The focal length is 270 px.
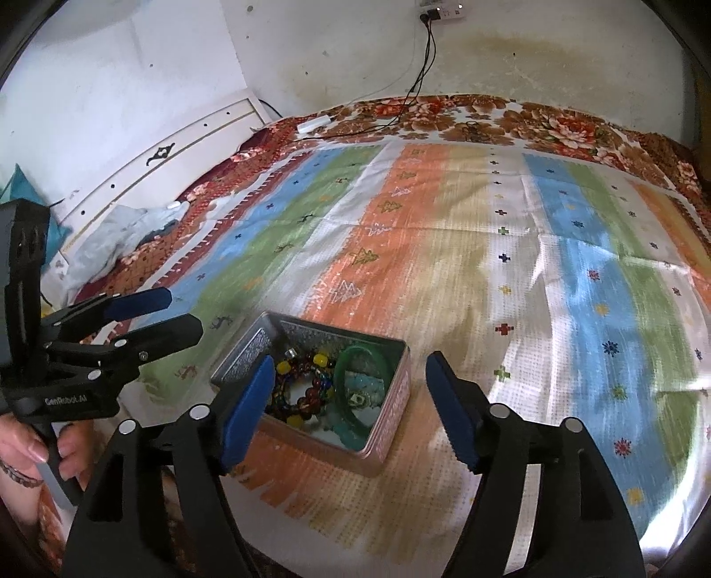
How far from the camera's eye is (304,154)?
2.608 ft

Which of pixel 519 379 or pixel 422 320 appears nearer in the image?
pixel 519 379

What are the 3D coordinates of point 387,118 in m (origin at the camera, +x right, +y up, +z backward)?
(0.120, 0.634, -0.852)

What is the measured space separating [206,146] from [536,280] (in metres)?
1.21

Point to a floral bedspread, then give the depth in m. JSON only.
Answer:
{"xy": [556, 120], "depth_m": 0.591}

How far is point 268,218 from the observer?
525mm

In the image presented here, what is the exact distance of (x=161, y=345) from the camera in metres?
0.11

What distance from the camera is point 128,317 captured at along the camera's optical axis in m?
0.16

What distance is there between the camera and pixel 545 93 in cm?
61.2

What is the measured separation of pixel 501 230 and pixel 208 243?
1.807 ft

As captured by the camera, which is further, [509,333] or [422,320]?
[422,320]

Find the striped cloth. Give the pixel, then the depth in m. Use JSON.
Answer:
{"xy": [511, 249], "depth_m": 0.325}

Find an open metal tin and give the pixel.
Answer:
[391, 427]

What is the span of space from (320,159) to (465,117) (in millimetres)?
525

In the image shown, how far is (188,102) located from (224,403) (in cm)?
129.7

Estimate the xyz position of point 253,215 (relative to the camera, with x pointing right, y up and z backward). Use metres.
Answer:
(-0.223, 0.167, -0.557)

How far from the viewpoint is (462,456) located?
2.66 inches

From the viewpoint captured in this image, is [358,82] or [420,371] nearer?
[420,371]

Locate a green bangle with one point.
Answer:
(351, 400)

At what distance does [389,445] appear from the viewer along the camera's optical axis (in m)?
0.19

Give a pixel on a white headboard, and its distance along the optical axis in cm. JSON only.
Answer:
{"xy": [178, 151], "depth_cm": 81.3}

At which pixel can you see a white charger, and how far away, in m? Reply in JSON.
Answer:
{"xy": [314, 123], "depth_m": 0.973}

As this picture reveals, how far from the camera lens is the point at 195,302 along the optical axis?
14.86 inches
